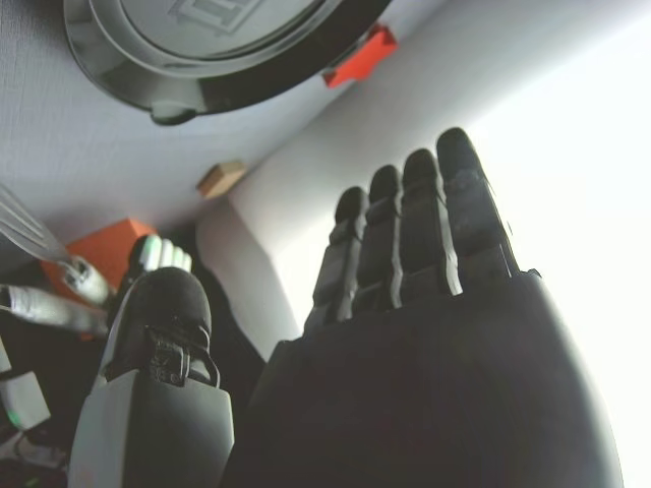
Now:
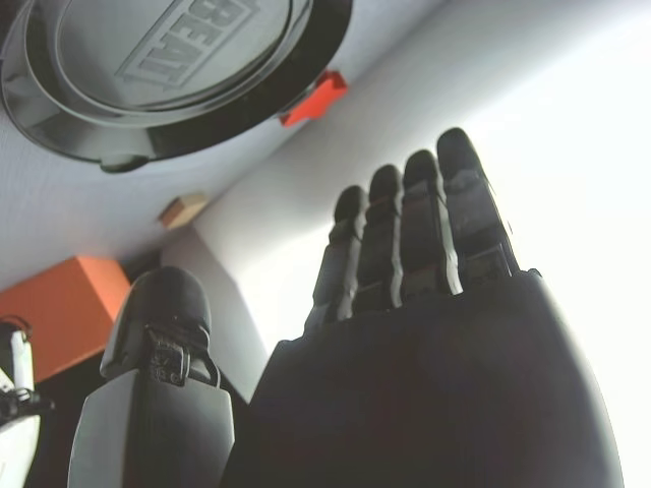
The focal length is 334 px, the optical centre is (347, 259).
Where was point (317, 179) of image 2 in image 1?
[357, 148]
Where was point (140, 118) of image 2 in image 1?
[191, 67]
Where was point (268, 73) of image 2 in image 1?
[319, 22]
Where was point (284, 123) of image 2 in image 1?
[328, 83]
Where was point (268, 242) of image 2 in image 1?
[303, 215]
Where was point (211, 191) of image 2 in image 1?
[249, 160]
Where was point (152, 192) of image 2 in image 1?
[194, 156]
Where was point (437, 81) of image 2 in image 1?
[494, 39]
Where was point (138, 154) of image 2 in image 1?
[187, 106]
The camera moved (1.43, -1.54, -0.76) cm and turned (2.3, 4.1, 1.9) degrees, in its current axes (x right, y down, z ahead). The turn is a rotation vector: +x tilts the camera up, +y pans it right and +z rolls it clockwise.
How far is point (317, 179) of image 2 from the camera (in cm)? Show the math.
In image 1: (357, 148)
Lens distortion: small
Without the rotation = (357, 148) rotated by (-2.3, -4.1, -1.9) degrees = (330, 163)
Shift in y = 163 - 179 = -16 px
Pixels from centre = 163 - 259 = -96 px
Depth = (focal length × move down - pixels from centre × move ahead) / shift = (334 × (-1.54) - (-96) × (-0.76)) / (-16) = (-514.36 - 72.96) / (-16) = -587.32 / (-16) = 36.7 cm
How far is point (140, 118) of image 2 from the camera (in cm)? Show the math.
In image 1: (191, 67)
Lens distortion: small
Without the rotation = (191, 67) rotated by (-2.3, -4.1, -1.9) degrees = (158, 83)
Shift in y = 83 - 118 = -35 px
Pixels from centre = 83 - 259 = -176 px
Depth = (focal length × move down - pixels from centre × move ahead) / shift = (334 × (-1.54) - (-176) × (-0.76)) / (-35) = (-514.36 - 133.76) / (-35) = -648.12 / (-35) = 18.5 cm
